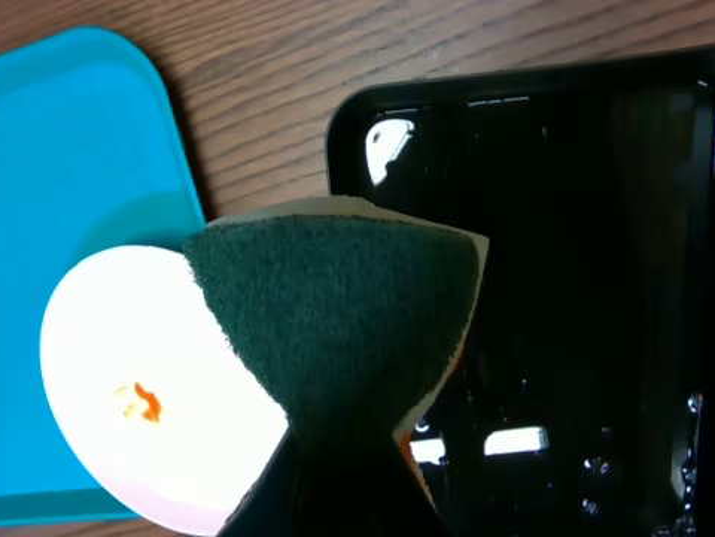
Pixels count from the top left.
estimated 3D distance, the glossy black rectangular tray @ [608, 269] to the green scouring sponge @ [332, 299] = 0.22m
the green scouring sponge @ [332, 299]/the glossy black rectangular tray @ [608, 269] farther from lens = the glossy black rectangular tray
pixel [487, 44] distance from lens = 0.24m
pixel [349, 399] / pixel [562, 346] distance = 0.22m
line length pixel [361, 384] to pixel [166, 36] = 0.26m
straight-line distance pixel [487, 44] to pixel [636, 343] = 0.17m
